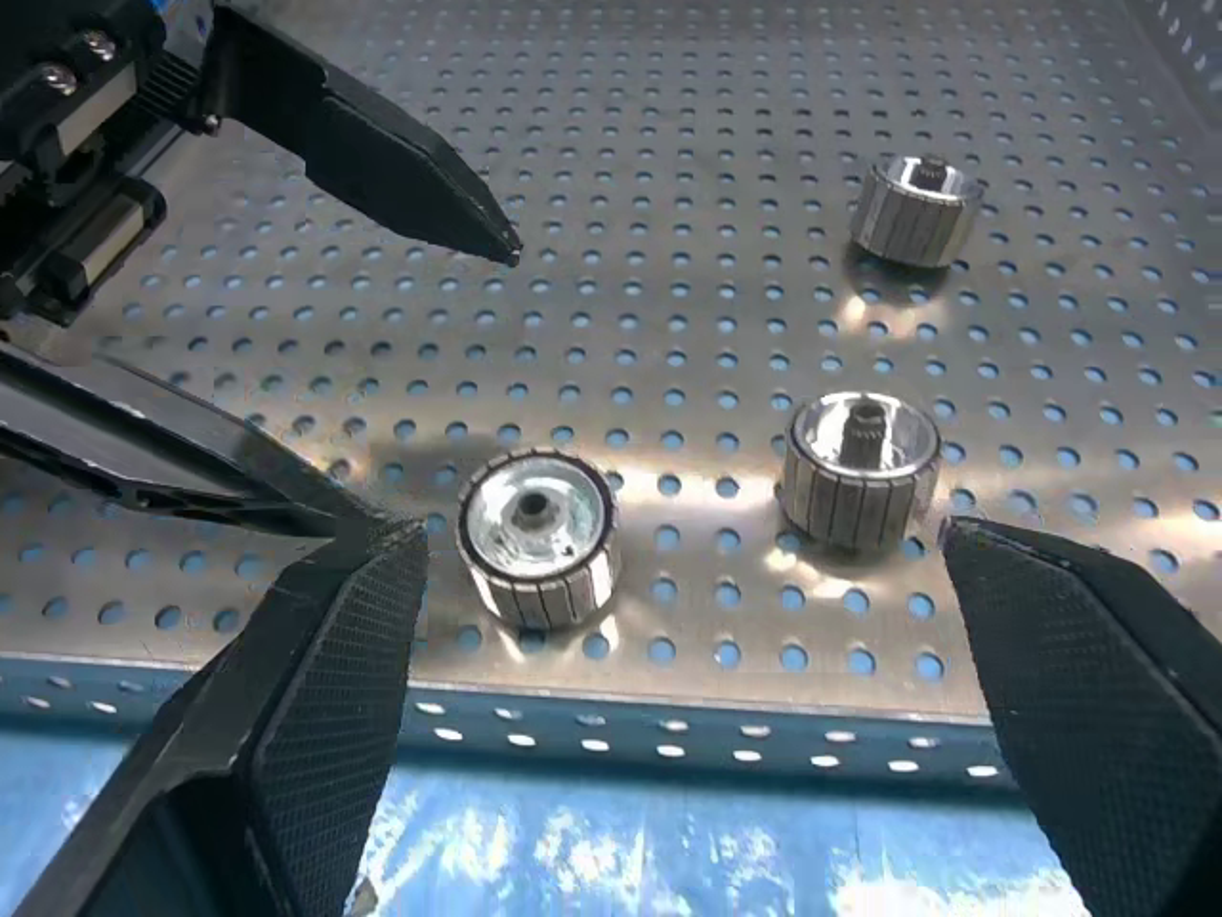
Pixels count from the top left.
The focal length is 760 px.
**Question:** The metal roller located at column 537, row 511 and the small shiny silver roller located at column 919, row 205: which one is nearer to the camera?
**Answer:** The metal roller

**Question:** Grasp planning: width of the small shiny silver roller located at column 919, row 205? Say it as you would aloud.
**Answer:** Three centimetres

**Question:** For my lab report, what is the width of the metal roller located at column 537, row 511? Say it as you would aloud.
**Answer:** Four centimetres

